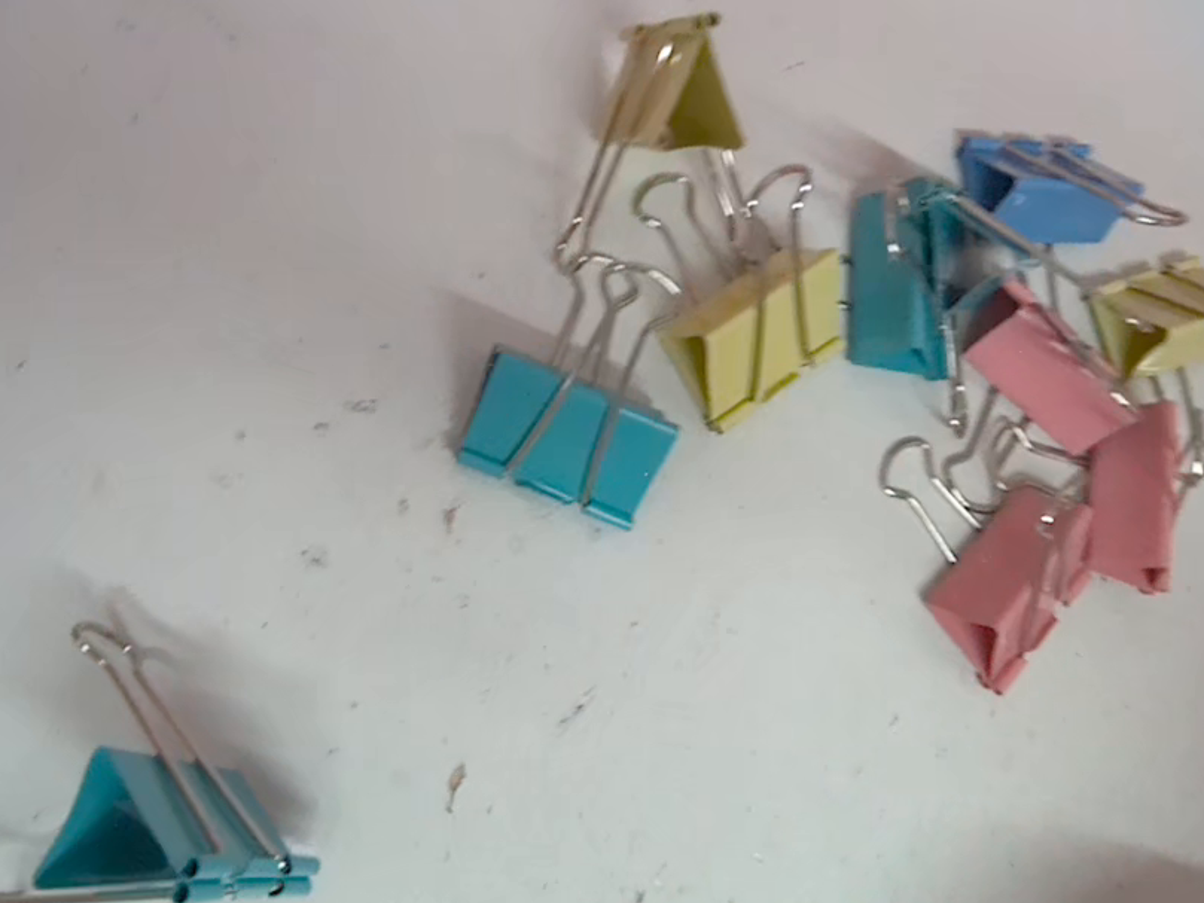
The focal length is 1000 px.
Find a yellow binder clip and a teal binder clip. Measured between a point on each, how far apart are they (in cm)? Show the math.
Yellow binder clip: pixel (744, 341), depth ≈ 27.9 cm
Teal binder clip: pixel (557, 433), depth ≈ 26.0 cm
Gap across the image ≈ 5.7 cm
Depth gap = 27.9 - 26.0 = 1.9 cm
Straight-line distance = √(gap across the image² + depth gap²) = √(5.7² + 1.9²) = 6.0 cm
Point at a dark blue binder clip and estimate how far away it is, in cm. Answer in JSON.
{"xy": [1033, 179], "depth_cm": 31.7}
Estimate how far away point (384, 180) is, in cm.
27.4
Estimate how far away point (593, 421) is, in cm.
25.9
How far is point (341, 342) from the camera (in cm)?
26.3
